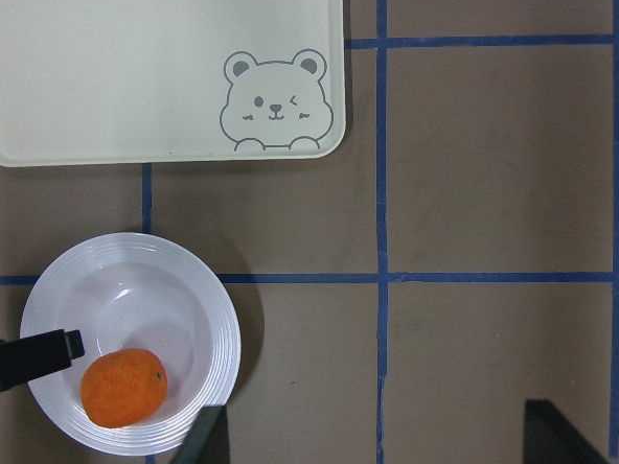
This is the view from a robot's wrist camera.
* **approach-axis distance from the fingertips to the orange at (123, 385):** 27.2cm
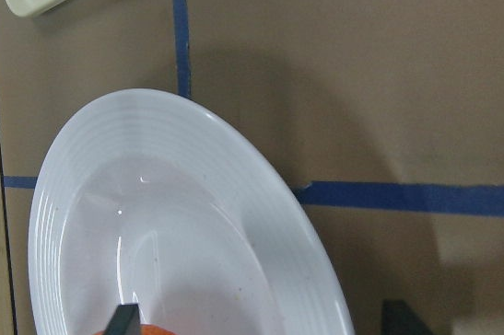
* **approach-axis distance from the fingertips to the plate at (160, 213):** 6.3cm
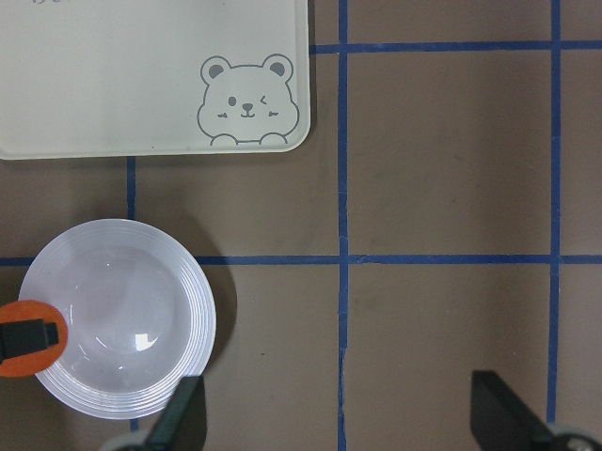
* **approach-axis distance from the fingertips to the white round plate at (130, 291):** 33.8cm
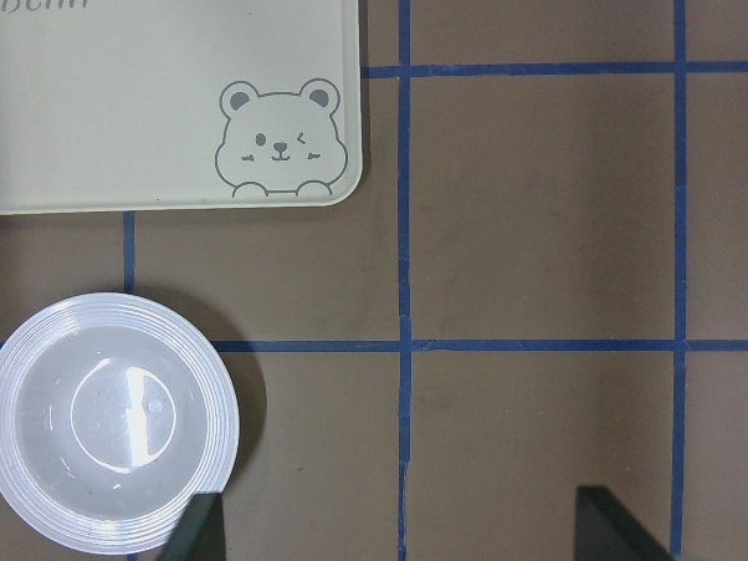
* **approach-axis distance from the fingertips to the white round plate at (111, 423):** 34.2cm
